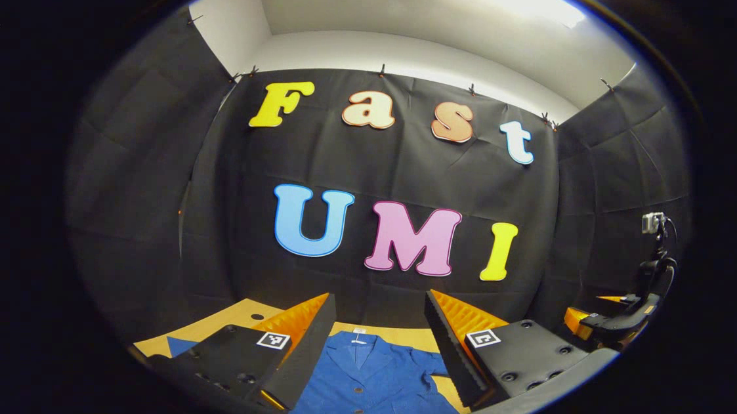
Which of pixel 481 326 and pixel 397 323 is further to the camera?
pixel 397 323

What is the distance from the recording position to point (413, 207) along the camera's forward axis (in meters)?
0.82

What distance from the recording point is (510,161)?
0.82 m

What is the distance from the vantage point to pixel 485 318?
8.7 centimetres

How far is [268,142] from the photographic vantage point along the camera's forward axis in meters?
0.83

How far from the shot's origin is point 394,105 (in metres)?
0.84

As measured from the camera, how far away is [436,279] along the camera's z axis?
82.2 cm

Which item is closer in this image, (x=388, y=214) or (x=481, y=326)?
(x=481, y=326)

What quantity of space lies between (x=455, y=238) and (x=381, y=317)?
1.686ft

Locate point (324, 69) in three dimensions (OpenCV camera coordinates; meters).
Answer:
(-0.236, -0.798, 0.848)

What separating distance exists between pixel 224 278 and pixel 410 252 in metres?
0.91

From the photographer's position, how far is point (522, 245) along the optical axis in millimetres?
805

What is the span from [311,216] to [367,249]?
27.4 centimetres

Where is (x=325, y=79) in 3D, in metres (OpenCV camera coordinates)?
(-0.222, -0.714, 0.843)

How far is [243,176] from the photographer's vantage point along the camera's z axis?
2.709 ft

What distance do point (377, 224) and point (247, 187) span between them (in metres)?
0.60

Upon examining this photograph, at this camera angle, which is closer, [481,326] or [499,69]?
[481,326]
